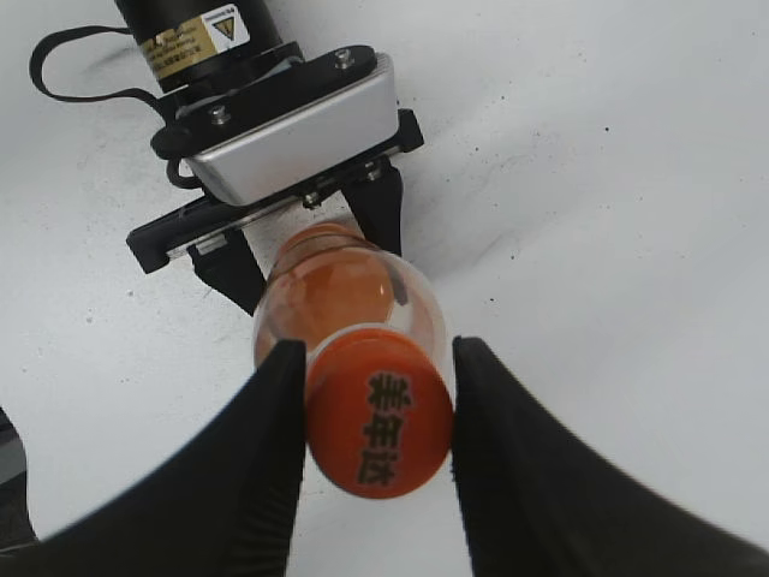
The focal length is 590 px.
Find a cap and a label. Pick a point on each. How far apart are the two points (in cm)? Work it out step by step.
Cap: pixel (380, 411), depth ≈ 11.0 cm
Label: pixel (214, 33), depth ≈ 23.5 cm
Offset in the image plane ≈ 13.7 cm
Depth offset = 23.5 - 11.0 = 12.5 cm
Distance = sqrt(offset in the image plane^2 + depth offset^2) = sqrt(13.7^2 + 12.5^2) = 18.5 cm
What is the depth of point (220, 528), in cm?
6.3
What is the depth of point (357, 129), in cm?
20.4
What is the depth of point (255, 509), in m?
0.075
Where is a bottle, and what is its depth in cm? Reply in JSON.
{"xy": [353, 381], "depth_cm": 11.0}
